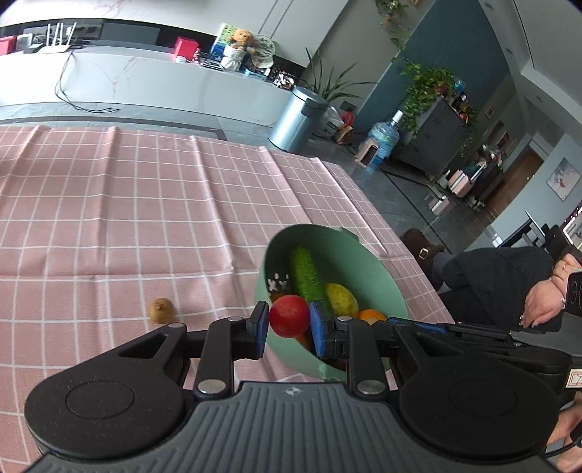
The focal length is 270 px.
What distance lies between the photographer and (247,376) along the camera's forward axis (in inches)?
9.82

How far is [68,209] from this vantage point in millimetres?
261

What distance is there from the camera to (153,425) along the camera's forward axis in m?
0.04

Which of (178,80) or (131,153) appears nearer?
(131,153)

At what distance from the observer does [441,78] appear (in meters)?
2.06

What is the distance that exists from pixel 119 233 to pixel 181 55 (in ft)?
5.13

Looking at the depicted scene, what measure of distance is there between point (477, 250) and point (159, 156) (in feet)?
2.42

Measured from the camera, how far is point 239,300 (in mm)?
307

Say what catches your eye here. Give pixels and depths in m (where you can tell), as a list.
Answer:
- green bowl (378, 271): 0.355 m
- small red fruit (289, 315): 0.136 m
- cucumber (306, 274): 0.295 m
- orange (370, 315)
- pink checked tablecloth (146, 218): 0.320 m
- yellow-green fruit (341, 299): 0.302 m

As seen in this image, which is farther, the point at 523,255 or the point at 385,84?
the point at 385,84

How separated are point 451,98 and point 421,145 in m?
0.70

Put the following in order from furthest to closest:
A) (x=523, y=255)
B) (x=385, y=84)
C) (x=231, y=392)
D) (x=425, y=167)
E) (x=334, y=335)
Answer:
(x=425, y=167), (x=385, y=84), (x=523, y=255), (x=334, y=335), (x=231, y=392)

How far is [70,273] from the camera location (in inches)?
8.53

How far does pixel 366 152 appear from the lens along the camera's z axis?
2137mm

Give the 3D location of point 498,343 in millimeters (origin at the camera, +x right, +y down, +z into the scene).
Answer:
(148, 72, 143)

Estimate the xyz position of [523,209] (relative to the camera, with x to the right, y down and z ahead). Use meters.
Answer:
(3.315, -0.488, 2.822)

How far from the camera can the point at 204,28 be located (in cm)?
125.9

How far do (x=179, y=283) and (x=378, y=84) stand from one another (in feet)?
8.51
